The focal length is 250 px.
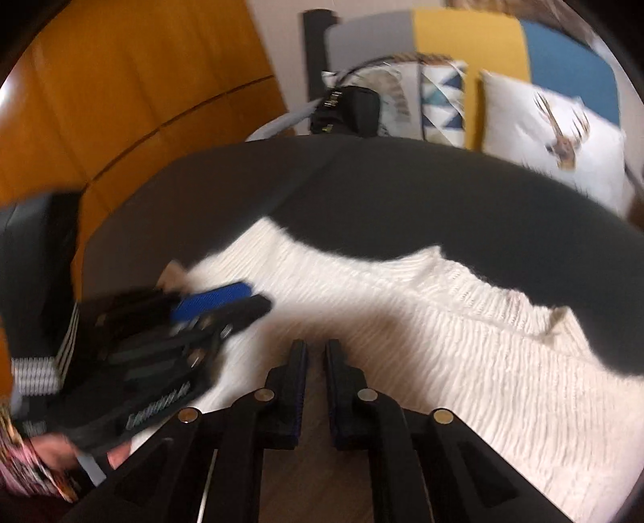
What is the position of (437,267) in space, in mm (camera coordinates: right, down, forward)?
(80, -9, 151)

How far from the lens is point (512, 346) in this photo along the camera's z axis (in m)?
0.101

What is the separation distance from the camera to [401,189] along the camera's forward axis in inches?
9.69

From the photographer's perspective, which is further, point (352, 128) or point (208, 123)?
point (208, 123)

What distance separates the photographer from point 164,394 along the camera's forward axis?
80 millimetres

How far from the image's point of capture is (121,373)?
0.077 metres

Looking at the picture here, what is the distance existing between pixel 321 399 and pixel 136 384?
8.4 centimetres

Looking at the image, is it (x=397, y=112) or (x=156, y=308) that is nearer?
(x=156, y=308)

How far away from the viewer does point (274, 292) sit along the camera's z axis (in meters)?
0.158

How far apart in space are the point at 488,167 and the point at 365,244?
0.217 metres

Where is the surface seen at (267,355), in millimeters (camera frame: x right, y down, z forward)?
(-26, 40, 127)

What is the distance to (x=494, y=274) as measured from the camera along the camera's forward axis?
153 millimetres

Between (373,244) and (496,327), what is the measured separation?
0.400 feet

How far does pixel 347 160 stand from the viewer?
0.320 m

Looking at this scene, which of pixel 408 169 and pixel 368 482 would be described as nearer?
pixel 368 482

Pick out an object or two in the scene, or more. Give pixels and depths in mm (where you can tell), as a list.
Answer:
- table (403, 193): 241 mm
- wooden wall (121, 89)
- sweater (423, 322): 125 mm

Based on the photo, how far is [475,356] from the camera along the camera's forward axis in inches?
4.08

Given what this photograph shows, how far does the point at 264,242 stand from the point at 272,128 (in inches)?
26.49
